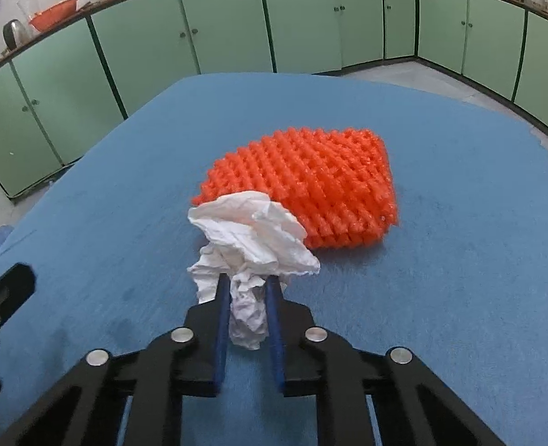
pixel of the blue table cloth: 452,264
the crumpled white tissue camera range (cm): 12
